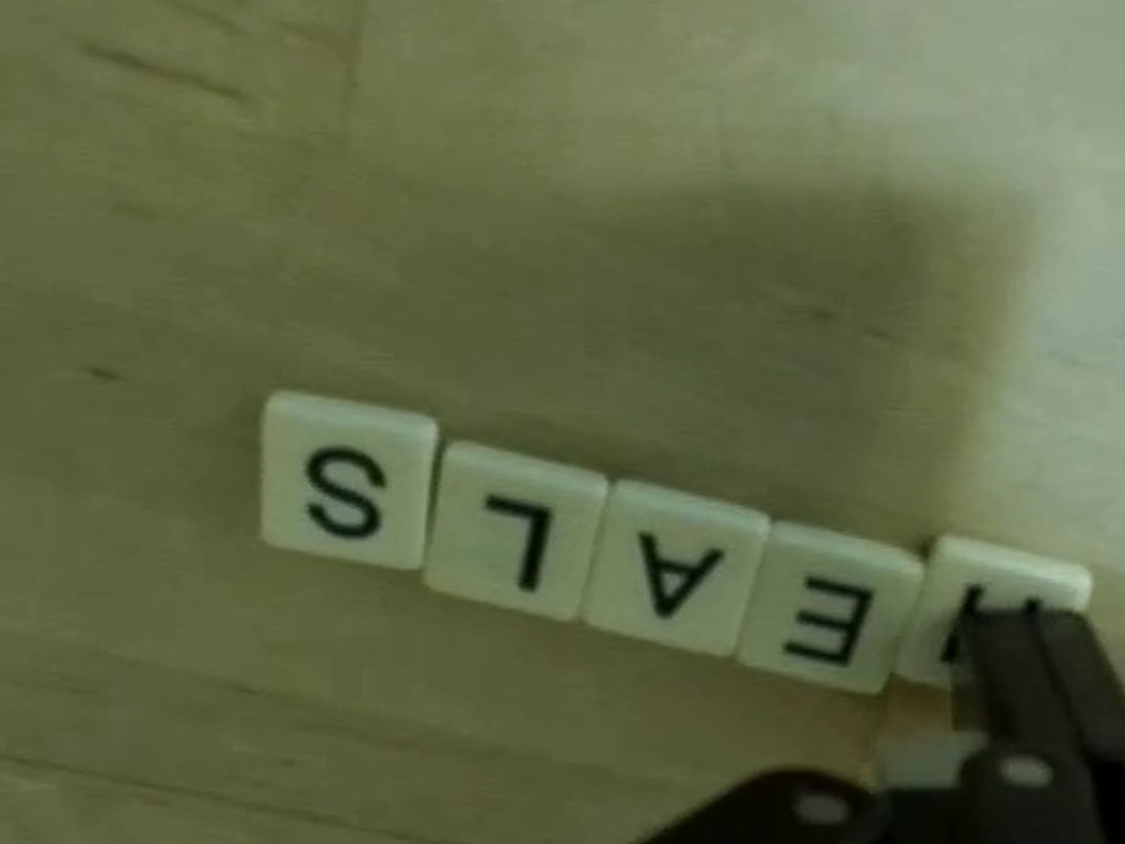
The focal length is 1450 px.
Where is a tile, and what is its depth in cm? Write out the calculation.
Location: (834, 593)
Edge pixels: (756, 590), (905, 627)
Size in pixels = sqrt((905 - 756)**2 + (627 - 590)**2) = 154 px
Actual size ~ 1.9 cm
Depth = focal length * actual size / size in pixels = 1450 * 1.9 / 154 = 17.9 cm
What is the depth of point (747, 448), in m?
0.163
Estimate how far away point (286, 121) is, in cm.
14.6
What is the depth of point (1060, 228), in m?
0.149
